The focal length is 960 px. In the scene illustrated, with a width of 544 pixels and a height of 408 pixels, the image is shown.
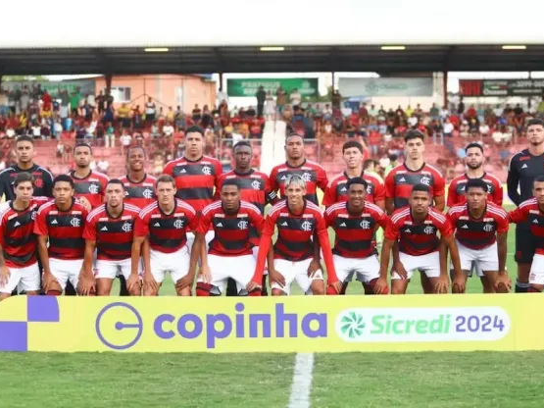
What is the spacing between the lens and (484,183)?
28.6 feet

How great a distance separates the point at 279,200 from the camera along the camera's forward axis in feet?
29.5

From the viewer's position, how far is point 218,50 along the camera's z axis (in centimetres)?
3034

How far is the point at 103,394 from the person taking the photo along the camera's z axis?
6.48 m

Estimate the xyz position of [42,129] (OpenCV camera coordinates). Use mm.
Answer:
(-7519, -2426, 31660)

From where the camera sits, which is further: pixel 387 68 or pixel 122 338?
pixel 387 68

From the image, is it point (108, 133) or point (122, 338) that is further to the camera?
point (108, 133)

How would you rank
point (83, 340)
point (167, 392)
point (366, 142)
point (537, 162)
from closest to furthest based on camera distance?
point (167, 392) → point (83, 340) → point (537, 162) → point (366, 142)

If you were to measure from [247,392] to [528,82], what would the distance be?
31.2 metres

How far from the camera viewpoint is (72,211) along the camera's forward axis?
28.9 feet

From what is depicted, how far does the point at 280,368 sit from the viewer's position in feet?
23.6

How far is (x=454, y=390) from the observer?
648 centimetres

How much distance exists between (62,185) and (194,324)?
1965mm

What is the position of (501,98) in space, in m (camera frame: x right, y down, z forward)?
(8.50, -3.91, 35.69)

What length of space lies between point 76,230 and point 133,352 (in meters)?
1.65

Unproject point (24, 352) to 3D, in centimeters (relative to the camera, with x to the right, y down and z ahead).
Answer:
(-199, 119, 776)

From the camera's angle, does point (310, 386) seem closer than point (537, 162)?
Yes

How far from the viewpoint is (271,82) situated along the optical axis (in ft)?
110

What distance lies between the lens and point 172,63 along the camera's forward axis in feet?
108

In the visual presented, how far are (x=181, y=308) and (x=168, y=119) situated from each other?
2561cm

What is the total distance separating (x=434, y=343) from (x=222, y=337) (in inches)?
66.6

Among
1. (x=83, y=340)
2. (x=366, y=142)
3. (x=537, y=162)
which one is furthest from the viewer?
(x=366, y=142)

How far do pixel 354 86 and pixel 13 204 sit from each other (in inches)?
1052
